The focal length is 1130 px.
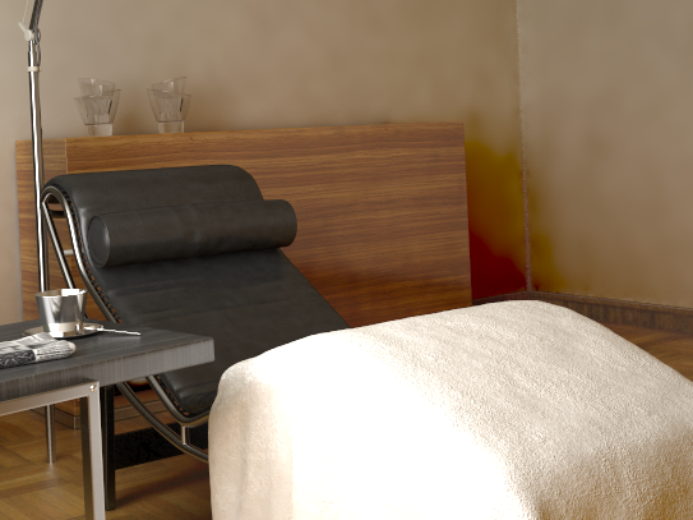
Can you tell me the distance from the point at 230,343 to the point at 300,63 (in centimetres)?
203

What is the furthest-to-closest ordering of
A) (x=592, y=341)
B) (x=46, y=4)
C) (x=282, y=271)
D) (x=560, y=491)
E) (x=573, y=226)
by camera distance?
(x=573, y=226) → (x=46, y=4) → (x=282, y=271) → (x=592, y=341) → (x=560, y=491)

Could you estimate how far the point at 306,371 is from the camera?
202 cm

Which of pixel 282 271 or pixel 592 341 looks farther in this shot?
pixel 282 271

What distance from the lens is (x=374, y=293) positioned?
420 centimetres

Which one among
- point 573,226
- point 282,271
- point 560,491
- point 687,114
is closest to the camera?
point 560,491

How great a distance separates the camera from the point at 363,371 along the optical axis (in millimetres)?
1929

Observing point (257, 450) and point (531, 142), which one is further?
point (531, 142)

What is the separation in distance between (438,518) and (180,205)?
1.45 meters

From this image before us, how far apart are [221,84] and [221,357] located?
1.85 metres

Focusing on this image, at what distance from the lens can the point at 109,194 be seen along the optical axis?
289cm

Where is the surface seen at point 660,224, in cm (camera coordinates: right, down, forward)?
(130, -15, 471)

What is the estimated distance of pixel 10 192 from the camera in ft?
12.4

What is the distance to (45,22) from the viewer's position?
3808 mm

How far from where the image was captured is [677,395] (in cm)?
203

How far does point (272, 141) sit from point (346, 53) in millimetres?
885

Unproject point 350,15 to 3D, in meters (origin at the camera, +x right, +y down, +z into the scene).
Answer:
(0.02, -1.01, 4.61)

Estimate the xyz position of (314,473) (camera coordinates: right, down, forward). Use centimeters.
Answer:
(-6, 36, 198)

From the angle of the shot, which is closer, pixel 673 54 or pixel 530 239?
pixel 673 54

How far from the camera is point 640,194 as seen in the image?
15.7ft

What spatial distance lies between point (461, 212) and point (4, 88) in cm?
180

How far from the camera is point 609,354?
83.4 inches

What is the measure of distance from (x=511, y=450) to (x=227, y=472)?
0.70 meters
